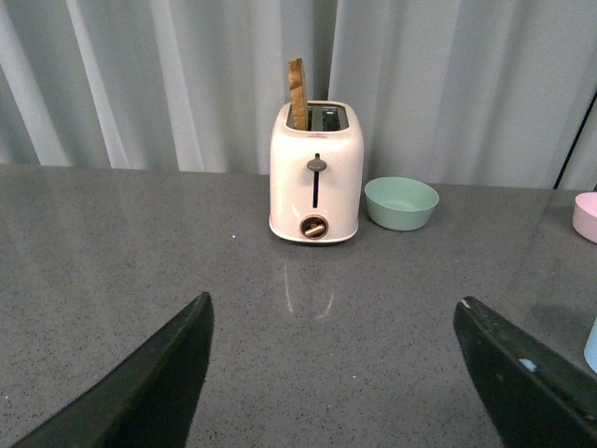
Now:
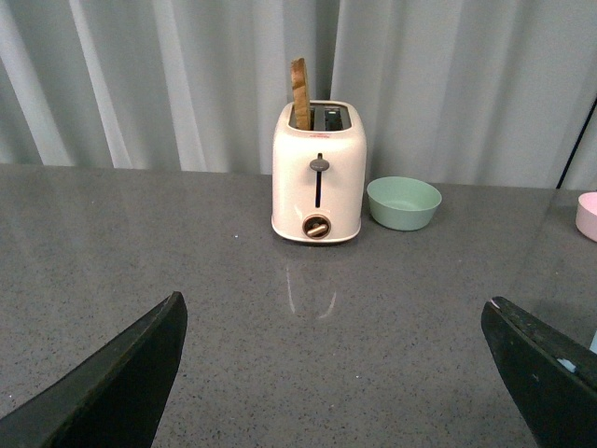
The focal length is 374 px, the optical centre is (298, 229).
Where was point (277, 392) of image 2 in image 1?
[274, 392]
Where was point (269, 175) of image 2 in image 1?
[266, 176]
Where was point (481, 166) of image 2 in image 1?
[479, 166]
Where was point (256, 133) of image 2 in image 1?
[253, 134]
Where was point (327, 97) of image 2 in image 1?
[325, 97]
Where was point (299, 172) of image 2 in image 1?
[297, 172]
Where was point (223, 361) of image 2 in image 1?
[220, 361]
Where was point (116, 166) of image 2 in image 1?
[113, 166]
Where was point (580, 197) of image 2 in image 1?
[577, 197]
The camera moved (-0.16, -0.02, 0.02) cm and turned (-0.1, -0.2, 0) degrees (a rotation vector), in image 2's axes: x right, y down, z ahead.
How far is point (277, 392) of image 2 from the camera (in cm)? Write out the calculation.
In image 1: (274, 392)
Lens distortion: small
Without the rotation = (274, 392) rotated by (0.1, 0.2, 0) degrees = (275, 391)
Parallax in x = 275 - 277 = -2 px, too small to triangulate
Depth by eye ≈ 34.7 cm
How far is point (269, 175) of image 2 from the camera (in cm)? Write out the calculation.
In image 1: (266, 176)
Lens distortion: small
Without the rotation = (266, 176) rotated by (0.1, 0.2, 0) degrees = (267, 175)
Parallax in x = 267 - 269 = -2 px, too small to triangulate
Depth by eye ≈ 77.6 cm
